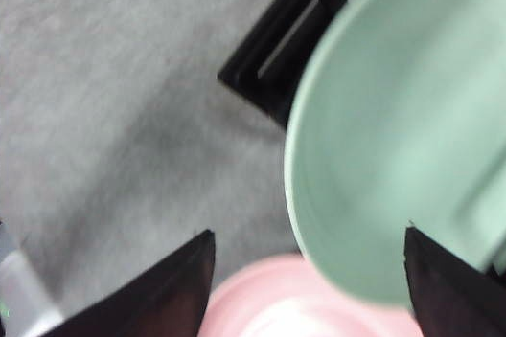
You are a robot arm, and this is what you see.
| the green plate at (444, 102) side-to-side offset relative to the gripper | 3.0 inches right |
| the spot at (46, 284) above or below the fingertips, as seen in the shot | below |
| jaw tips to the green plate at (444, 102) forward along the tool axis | 5.3 inches |
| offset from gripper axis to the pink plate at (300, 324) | 0.2 inches left, then 7.0 inches down |
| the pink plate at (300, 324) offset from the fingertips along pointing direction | 5.9 inches |
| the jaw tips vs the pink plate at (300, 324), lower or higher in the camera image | higher |
